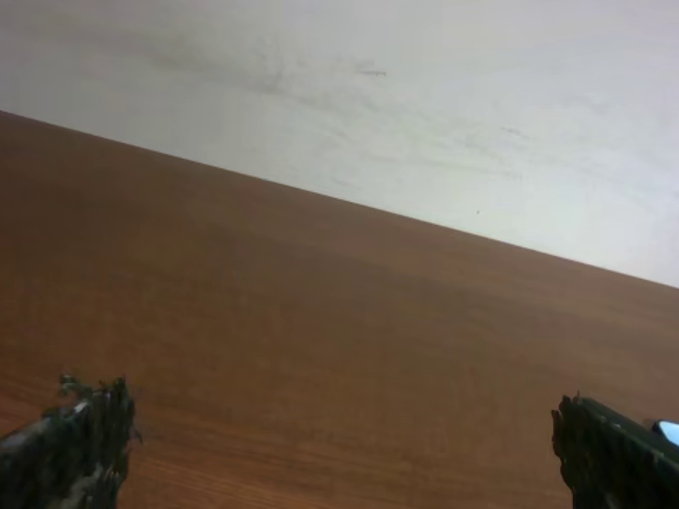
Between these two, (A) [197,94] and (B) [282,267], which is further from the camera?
(A) [197,94]

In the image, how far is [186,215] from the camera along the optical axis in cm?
50.2

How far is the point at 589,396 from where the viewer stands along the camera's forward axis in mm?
388

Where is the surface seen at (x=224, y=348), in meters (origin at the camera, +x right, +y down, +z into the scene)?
(-0.086, 0.070, 0.346)

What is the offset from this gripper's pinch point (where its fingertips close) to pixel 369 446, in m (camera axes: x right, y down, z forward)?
(0.018, 0.091, 0.204)

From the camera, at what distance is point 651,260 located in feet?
1.992

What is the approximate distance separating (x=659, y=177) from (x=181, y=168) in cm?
60.3

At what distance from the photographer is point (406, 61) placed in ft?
1.742

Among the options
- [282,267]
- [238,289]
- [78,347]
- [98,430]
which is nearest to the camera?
[98,430]

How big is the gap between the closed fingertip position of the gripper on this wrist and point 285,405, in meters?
0.231

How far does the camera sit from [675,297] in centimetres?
59.4

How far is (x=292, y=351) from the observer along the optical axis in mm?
359

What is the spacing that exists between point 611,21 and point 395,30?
0.768 feet

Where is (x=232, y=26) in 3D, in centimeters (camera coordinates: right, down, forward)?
(-12.4, -26.7, 53.7)

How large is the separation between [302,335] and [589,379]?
0.263 meters

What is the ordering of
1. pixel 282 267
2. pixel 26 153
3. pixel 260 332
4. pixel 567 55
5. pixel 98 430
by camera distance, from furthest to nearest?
pixel 26 153, pixel 567 55, pixel 282 267, pixel 260 332, pixel 98 430

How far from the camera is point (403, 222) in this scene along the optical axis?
1.987 feet

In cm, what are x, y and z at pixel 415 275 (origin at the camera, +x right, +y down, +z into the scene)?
(8.3, 2.2, 49.8)

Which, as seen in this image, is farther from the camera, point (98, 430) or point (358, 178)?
point (358, 178)

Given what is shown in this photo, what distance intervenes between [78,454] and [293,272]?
0.369 metres

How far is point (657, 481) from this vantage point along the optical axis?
0.069 meters

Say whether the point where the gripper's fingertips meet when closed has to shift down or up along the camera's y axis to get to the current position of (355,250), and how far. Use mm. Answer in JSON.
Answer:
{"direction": "up", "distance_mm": 38}

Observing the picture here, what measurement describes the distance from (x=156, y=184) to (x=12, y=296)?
23.5cm

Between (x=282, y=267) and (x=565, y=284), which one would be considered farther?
(x=565, y=284)

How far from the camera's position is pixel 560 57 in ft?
1.664

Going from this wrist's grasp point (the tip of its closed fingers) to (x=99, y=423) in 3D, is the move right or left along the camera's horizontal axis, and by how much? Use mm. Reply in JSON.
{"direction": "left", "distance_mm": 49}

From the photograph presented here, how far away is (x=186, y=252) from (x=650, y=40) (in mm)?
540
